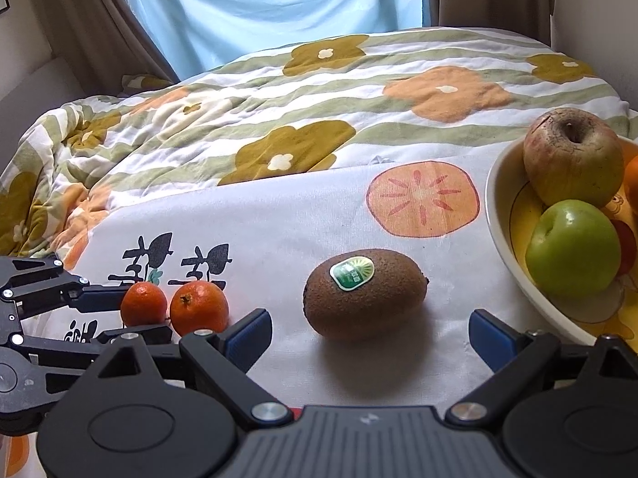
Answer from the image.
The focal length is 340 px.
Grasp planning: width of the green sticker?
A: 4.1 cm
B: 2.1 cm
B
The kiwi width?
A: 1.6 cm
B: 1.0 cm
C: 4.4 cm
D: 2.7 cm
C
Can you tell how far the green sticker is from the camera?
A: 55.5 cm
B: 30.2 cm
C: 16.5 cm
C
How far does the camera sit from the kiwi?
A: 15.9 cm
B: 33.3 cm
A
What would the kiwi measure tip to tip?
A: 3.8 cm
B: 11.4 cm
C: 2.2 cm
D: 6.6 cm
D
